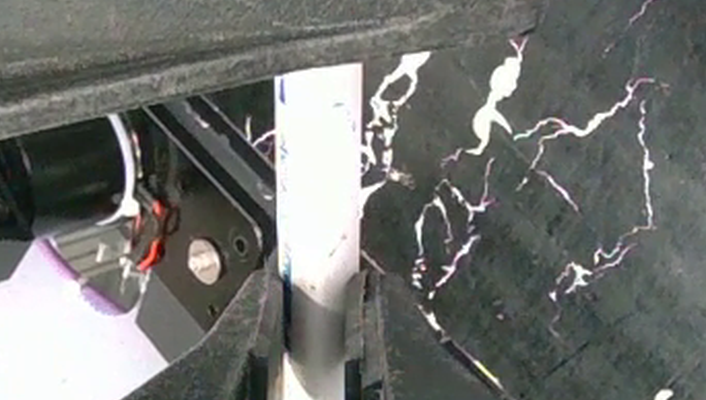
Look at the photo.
- Any idea how far pixel x=87, y=201 is from the pen at x=316, y=159?
[A] 0.15 m
[B] 0.27 m
- B
- How far away does the pen at x=316, y=159 sit from the point where this was shot?
[A] 0.09 m
[B] 0.13 m
- B
- Depth-wise, which is further back, pixel x=479, y=118 or pixel x=126, y=85?
[A] pixel x=126, y=85
[B] pixel x=479, y=118
- B
